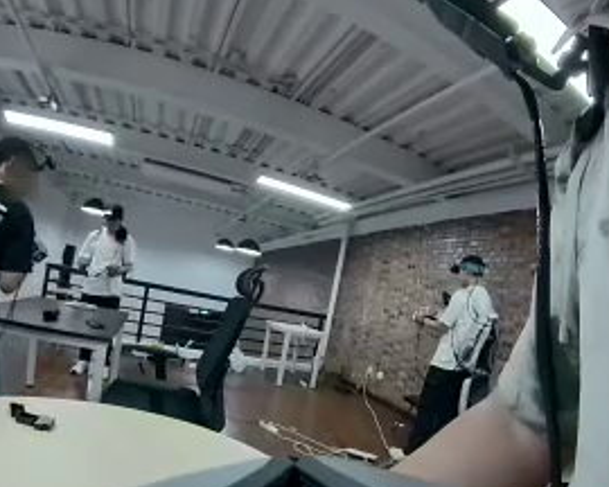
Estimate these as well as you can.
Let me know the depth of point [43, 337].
In this image, the depth of point [43, 337] is roughly 137 cm.
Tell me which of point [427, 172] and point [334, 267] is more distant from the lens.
Seen from the camera, of point [427, 172] and point [334, 267] the further one is point [334, 267].
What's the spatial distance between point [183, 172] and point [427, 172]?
The distance of point [183, 172] from point [427, 172] is about 336 cm.
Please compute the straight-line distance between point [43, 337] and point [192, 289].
A string stretched from point [43, 337] to point [192, 289] would measure 384 cm.
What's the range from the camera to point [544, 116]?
The depth of point [544, 116] is 230 cm.
